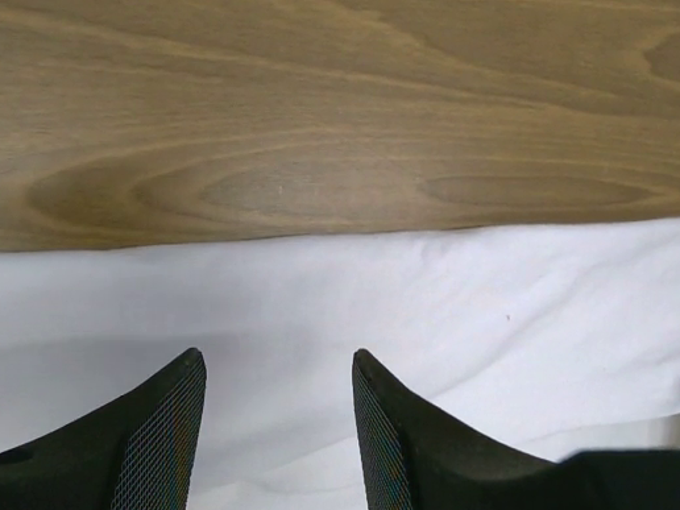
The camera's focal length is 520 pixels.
Tell me if the white cloth at (564, 339) is further right than the fingers. yes
Please estimate how far the white cloth at (564, 339) lies ahead of the gripper tips along its pointing axis. Measure in cm. Just the number. 6.9
